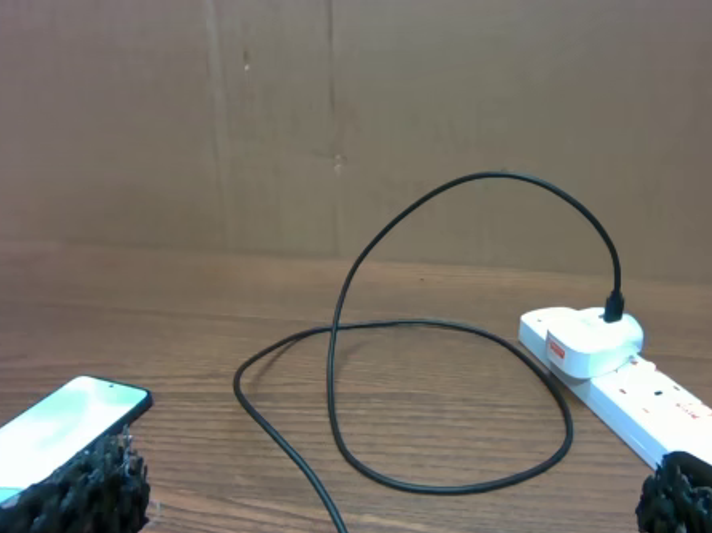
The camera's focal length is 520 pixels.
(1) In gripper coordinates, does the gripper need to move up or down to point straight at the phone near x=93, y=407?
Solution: In the gripper's own frame, the vertical direction toward the phone near x=93, y=407 is down.
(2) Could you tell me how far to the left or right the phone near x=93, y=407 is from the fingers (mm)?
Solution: Roughly 230 mm left.
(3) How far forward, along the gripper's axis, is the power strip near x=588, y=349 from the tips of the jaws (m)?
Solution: 0.252 m.
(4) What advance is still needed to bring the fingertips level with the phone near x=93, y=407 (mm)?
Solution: Something like 232 mm.
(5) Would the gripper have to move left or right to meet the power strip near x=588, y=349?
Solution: That's right.
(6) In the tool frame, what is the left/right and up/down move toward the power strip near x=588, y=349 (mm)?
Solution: It's 130 mm right and 127 mm down in the gripper's frame.
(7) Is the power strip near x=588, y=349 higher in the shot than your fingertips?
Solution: Yes.
